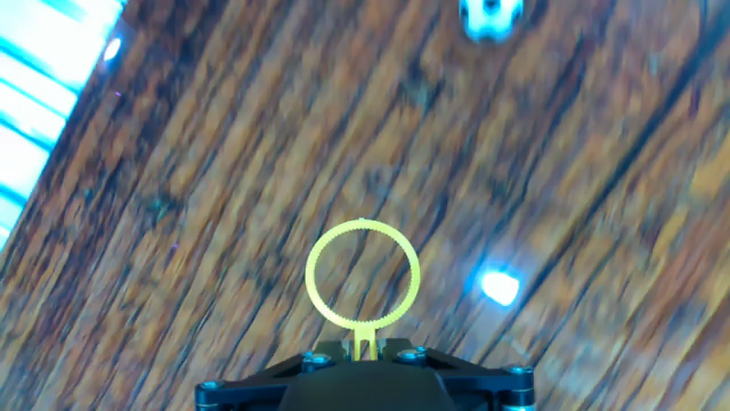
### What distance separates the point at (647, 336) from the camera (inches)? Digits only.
13.1

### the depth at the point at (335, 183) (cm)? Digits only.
32.0

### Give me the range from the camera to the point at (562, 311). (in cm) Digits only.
33.1

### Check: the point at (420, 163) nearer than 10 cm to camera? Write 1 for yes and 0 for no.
0

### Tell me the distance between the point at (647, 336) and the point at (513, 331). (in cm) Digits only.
8.6

